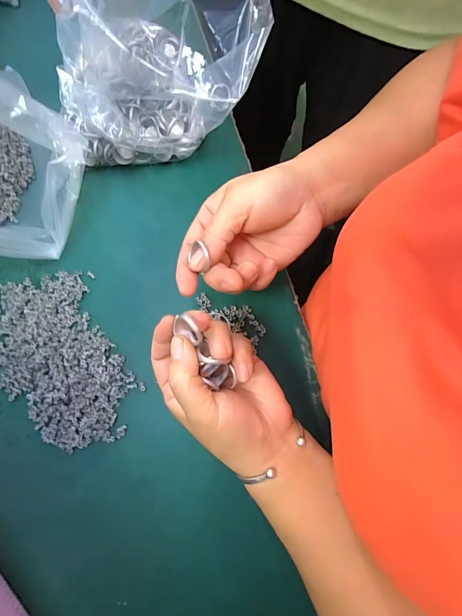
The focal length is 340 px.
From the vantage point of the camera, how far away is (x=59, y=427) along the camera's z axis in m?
0.28

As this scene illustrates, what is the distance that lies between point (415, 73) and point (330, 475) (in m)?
0.31

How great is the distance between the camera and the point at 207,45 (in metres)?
0.32

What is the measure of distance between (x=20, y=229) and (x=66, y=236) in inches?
1.51

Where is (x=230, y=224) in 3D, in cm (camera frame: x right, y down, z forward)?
(-0.1, -5.7, 22.6)

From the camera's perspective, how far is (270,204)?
227 mm

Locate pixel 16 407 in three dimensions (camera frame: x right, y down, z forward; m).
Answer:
(-0.187, 0.086, 0.282)

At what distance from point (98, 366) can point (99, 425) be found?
4.9cm

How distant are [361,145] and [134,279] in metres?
0.22

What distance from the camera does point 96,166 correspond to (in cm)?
33.3

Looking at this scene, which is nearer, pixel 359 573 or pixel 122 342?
pixel 359 573

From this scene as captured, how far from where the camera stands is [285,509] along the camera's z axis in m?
0.23

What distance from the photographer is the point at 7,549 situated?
25.9 cm

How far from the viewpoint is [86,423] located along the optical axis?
28.1 centimetres

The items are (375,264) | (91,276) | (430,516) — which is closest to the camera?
(430,516)

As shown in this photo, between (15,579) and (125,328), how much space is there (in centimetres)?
21.0

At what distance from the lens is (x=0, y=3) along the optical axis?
0.38m

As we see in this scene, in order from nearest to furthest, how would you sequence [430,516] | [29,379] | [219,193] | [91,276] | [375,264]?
[430,516] < [375,264] < [219,193] < [29,379] < [91,276]

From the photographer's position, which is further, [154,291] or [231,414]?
[154,291]

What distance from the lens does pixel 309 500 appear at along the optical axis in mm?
225

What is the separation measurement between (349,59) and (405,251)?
314 mm

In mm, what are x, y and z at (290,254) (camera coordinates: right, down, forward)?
(44, -41, 257)

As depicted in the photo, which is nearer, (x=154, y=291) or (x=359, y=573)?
(x=359, y=573)
